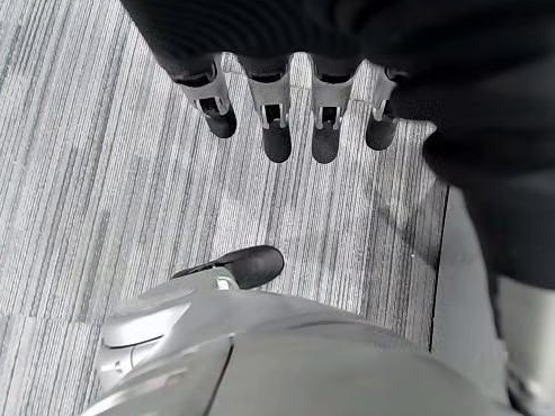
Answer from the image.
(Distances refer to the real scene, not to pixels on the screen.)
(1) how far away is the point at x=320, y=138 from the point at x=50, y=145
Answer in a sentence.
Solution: That's roughly 503 mm.
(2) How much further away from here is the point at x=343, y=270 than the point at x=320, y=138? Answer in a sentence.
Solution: The gap is 377 mm.
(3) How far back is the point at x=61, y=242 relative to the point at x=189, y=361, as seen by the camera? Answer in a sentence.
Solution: That's about 386 mm.
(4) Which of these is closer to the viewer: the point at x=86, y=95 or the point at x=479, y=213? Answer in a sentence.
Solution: The closer one is the point at x=479, y=213.
